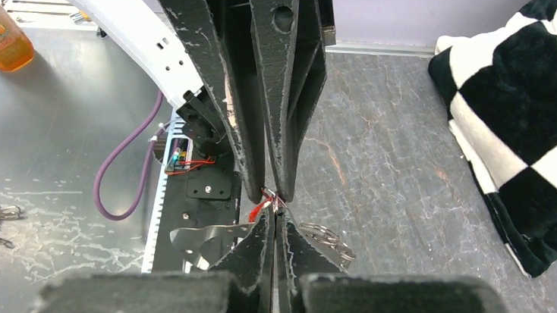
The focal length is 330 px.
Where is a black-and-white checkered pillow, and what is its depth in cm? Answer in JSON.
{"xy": [517, 76], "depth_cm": 45.4}
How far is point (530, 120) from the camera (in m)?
0.45
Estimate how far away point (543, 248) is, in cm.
48.0
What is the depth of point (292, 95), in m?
0.15
